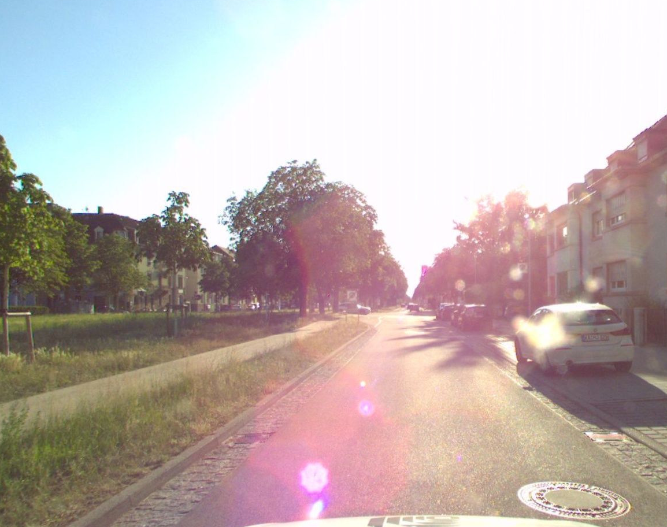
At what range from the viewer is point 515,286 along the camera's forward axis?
4506 centimetres

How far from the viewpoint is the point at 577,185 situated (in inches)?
1406

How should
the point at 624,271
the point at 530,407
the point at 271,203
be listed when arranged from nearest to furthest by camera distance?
the point at 530,407 < the point at 624,271 < the point at 271,203

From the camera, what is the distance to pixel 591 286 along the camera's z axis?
26810mm

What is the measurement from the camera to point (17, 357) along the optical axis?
37.3ft

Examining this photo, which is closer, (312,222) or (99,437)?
(99,437)

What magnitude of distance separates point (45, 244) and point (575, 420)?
11.0 metres

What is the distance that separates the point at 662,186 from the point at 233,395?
19772 millimetres

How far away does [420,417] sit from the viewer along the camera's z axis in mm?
7023

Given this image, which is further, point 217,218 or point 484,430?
point 217,218

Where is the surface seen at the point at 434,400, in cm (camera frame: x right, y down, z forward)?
(158, 207, 829)

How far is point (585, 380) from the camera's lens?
9.86m

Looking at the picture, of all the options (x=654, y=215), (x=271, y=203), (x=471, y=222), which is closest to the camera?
(x=654, y=215)

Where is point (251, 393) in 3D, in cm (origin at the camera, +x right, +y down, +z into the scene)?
(-126, 206, 907)

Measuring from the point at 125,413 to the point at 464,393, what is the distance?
5.03 m

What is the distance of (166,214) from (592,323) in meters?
15.2

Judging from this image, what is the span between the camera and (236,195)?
135 ft

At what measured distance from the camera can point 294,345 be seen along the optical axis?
17.4 m

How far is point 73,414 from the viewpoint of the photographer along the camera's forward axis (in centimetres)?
654

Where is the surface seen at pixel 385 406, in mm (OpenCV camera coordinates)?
(775, 2035, 7911)

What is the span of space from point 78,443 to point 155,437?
0.71 meters

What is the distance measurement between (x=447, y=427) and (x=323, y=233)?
3373 centimetres

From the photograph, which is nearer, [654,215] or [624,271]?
[654,215]
